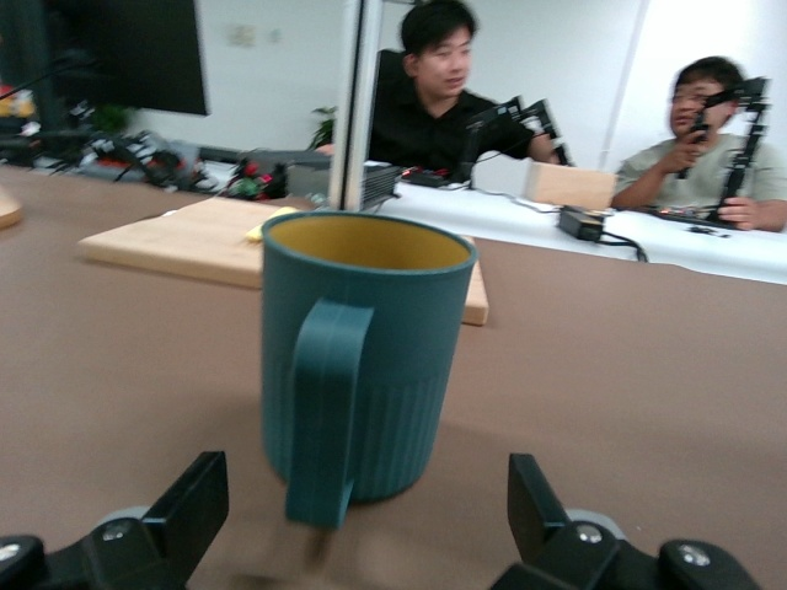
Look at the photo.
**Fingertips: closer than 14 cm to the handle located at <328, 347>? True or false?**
true

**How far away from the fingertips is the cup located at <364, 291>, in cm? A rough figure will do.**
7 cm

